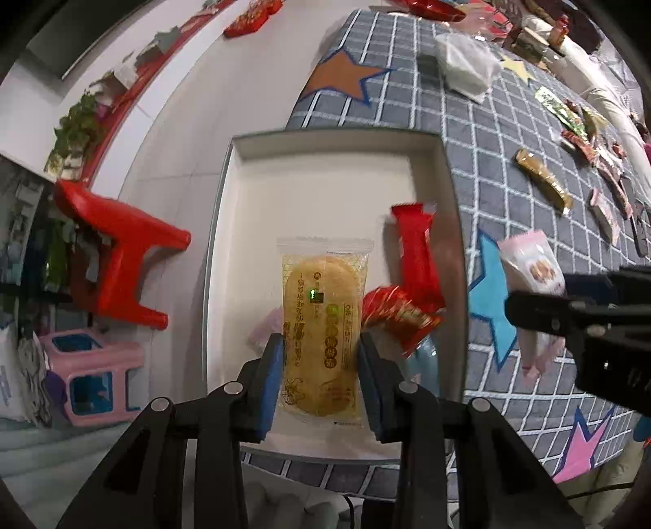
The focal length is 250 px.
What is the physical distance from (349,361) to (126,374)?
4.032 feet

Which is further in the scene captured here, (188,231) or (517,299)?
(188,231)

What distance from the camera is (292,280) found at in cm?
11.8

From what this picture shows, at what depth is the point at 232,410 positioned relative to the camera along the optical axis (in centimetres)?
6.7

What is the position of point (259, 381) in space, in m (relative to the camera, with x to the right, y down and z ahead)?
(-0.021, 0.036, 0.081)

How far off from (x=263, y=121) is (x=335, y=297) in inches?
42.65

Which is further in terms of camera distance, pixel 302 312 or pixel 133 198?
pixel 133 198

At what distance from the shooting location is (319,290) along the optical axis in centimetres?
11.6

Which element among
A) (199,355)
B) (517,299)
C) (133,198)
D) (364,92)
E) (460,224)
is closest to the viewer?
(517,299)

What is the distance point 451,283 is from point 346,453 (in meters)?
0.165

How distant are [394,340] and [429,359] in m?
0.036

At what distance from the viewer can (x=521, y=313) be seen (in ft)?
0.317

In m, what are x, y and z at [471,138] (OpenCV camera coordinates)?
(0.177, -0.165, 0.222)

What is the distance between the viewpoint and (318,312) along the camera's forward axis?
0.115m

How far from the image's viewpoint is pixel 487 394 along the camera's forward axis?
0.589 ft

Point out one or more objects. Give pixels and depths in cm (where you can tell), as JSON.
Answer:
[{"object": "white box", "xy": [325, 140], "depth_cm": 21.9}, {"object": "pale pink packet", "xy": [265, 330]}, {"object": "red bar packet", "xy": [414, 256], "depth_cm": 19.3}, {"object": "crinkled red packet", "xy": [396, 320], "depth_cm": 17.6}, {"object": "red stool", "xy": [118, 260], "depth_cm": 57.7}, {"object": "pink stool", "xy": [89, 374]}]

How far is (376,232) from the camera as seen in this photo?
215 mm

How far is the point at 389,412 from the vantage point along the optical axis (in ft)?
0.226
